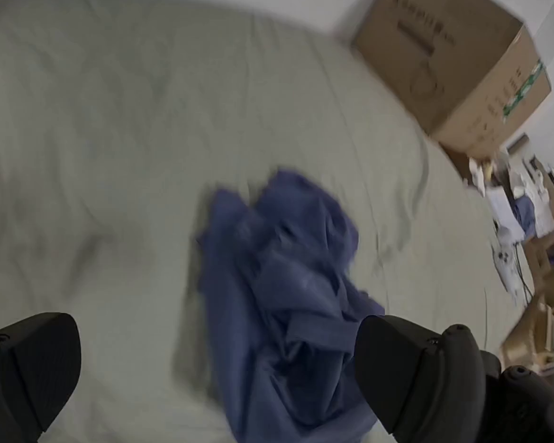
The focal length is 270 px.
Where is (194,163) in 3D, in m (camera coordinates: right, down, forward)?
(-0.101, -0.071, 0.314)

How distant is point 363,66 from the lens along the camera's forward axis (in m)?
0.854

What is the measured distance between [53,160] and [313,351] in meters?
0.349

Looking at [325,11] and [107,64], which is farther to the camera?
[325,11]

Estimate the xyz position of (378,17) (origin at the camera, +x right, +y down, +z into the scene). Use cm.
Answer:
(45.0, -77.1, 82.3)

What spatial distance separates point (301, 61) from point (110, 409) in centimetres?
76.7

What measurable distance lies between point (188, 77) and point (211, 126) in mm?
127

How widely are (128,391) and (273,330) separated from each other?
0.143 metres

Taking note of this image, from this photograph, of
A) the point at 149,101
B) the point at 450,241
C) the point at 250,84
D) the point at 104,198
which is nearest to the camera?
the point at 104,198

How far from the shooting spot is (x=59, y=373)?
0.057 metres

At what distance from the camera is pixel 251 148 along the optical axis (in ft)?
1.220

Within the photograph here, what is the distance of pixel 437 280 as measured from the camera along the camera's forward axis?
0.437 metres

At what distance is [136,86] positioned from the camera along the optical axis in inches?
13.14

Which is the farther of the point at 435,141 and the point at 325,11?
the point at 325,11

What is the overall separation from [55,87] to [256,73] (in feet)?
1.246

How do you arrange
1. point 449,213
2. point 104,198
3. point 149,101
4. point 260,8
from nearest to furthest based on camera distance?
point 104,198
point 149,101
point 449,213
point 260,8

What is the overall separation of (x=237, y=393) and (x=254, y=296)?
3.70 inches

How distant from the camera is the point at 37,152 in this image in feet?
0.714

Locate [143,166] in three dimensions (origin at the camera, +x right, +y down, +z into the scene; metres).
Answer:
(-0.153, -0.062, 0.279)

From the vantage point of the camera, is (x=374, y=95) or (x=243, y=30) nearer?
(x=243, y=30)

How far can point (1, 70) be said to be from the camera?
0.225 meters

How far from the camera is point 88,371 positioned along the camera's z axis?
0.167 m

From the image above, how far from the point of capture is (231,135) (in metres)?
0.367
